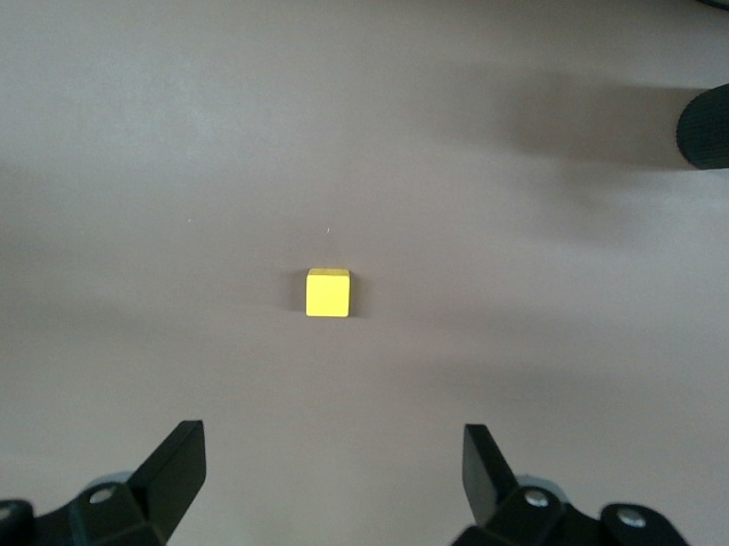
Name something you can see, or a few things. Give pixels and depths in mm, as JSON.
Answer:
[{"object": "yellow block", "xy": [328, 292], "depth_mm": 517}]

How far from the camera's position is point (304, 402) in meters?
0.594

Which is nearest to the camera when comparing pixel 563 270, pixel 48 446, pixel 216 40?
pixel 216 40

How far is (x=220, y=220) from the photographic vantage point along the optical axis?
1.798 feet

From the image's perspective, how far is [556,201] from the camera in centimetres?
54.7

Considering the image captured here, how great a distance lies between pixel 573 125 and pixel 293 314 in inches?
16.48

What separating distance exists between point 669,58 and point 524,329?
1.203 ft

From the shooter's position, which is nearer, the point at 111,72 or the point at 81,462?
the point at 111,72

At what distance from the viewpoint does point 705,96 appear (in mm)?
505

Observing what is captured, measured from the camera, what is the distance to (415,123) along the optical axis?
20.81 inches

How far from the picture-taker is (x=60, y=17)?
1.653 ft

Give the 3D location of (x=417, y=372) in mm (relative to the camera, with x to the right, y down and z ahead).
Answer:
(66, 130, 587)

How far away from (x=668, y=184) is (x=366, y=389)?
0.464 meters

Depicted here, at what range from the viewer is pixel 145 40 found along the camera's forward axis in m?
0.509

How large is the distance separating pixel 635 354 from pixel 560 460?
7.03 inches

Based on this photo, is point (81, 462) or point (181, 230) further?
point (81, 462)

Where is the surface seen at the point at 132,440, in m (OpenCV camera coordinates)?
(-0.323, 0.229, 0.602)

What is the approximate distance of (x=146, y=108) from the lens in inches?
20.59
